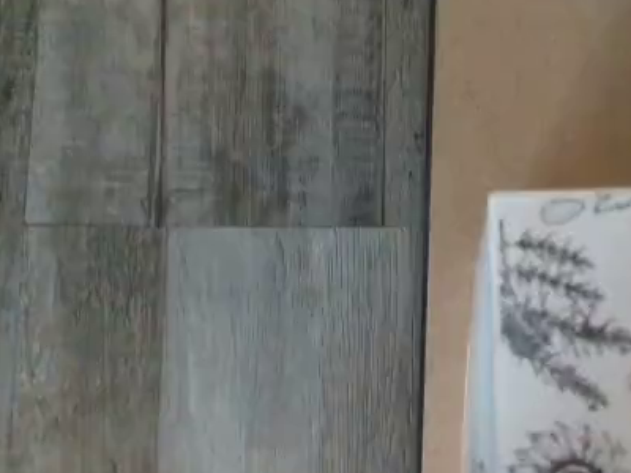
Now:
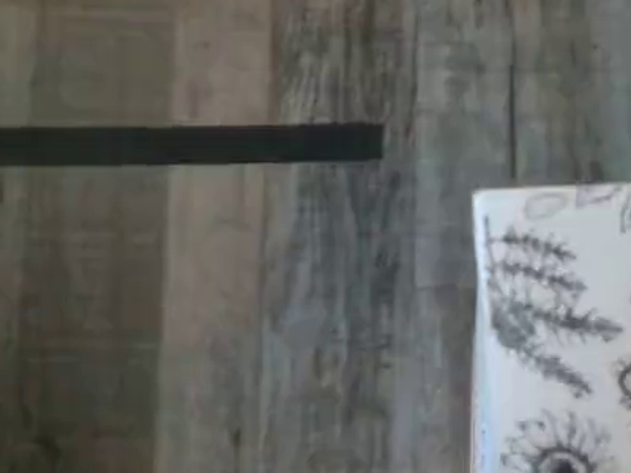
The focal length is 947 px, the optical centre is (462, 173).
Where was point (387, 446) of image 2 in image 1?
out of view
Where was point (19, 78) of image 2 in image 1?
out of view
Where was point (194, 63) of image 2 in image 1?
out of view
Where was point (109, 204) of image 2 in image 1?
out of view
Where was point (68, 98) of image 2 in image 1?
out of view
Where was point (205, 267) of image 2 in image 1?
out of view
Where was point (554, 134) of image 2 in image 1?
[217, 33]
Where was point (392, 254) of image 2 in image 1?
out of view
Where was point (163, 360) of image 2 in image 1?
out of view
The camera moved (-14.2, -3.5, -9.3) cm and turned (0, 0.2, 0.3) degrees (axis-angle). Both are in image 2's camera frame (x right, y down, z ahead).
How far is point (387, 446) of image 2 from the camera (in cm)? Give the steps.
Same point in image 1: out of view, so can't triangulate
Depth by eye ≈ 44.2 cm
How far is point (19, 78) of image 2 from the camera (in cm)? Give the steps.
Same point in image 1: out of view, so can't triangulate
Depth by eye ≈ 46.1 cm
